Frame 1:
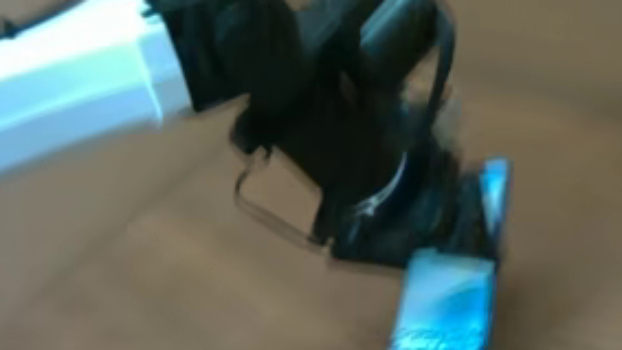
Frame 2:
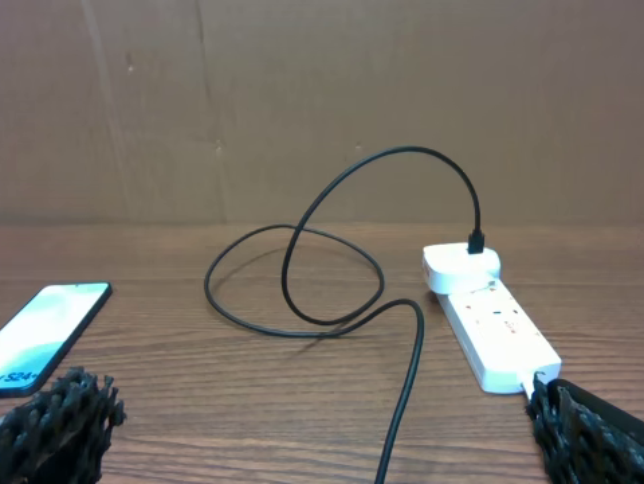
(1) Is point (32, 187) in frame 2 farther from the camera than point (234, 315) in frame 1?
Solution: no
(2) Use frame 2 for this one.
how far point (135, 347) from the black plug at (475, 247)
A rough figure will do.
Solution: roughly 0.33m
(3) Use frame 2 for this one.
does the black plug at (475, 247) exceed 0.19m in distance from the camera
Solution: yes
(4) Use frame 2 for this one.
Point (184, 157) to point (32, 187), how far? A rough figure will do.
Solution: roughly 0.24m
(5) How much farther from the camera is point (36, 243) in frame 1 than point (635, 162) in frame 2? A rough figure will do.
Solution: 0.47m
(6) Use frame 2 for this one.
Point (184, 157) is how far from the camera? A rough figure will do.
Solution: roughly 0.61m
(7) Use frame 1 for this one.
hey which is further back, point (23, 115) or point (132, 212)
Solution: point (132, 212)
